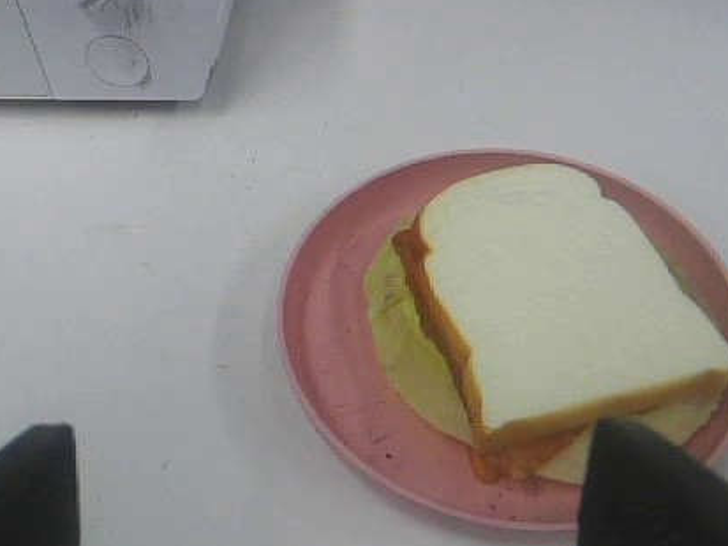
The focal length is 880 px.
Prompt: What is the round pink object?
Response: A plate

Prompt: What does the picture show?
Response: A sandwich made with white bread sits on a round pink plate on a white table, with part of a grey object at the top left and dark gripper fingers at the bottom edge.

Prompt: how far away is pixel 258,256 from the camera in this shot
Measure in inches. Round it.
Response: 18 in

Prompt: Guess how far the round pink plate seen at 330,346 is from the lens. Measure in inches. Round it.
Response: 17 in

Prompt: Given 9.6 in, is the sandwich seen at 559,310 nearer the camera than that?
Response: No

